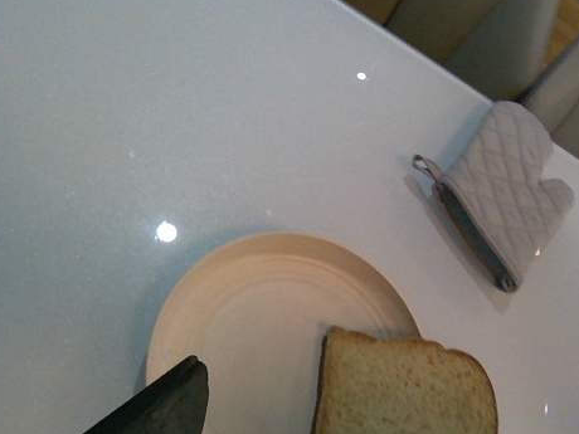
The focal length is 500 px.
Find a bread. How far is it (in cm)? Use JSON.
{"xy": [400, 406], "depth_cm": 36.7}
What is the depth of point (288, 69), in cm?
53.9
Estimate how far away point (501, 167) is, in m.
0.59
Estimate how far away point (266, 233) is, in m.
0.40
